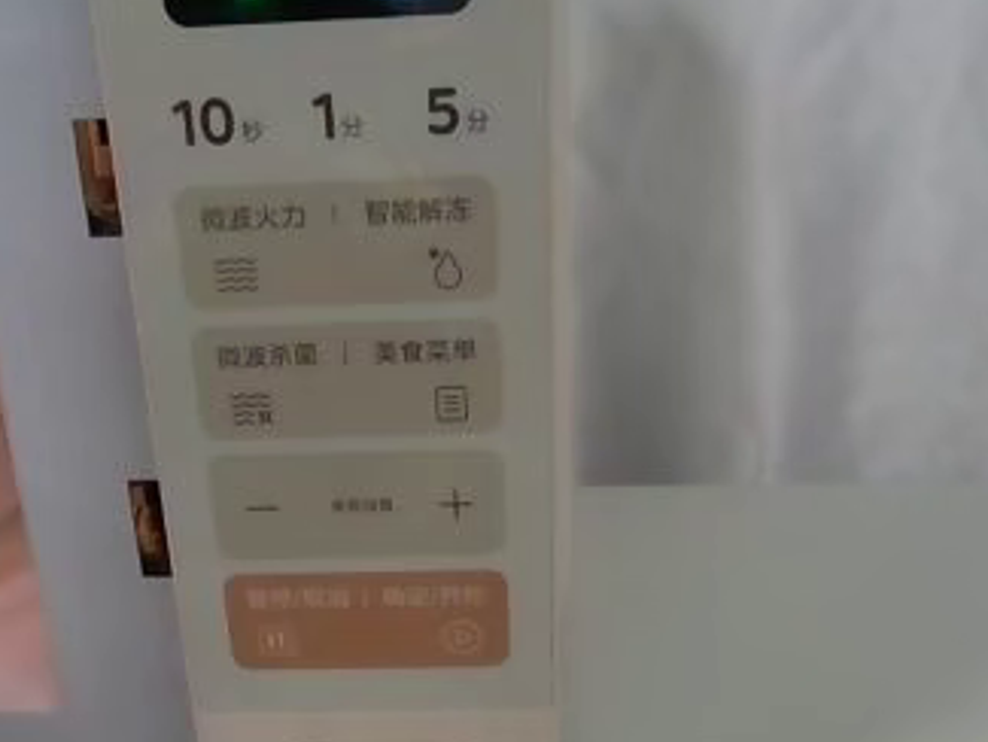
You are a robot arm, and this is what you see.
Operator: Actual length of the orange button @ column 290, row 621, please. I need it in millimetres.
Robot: It comes to about 59 mm.
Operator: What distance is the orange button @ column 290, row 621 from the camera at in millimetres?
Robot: Somewhere near 252 mm.
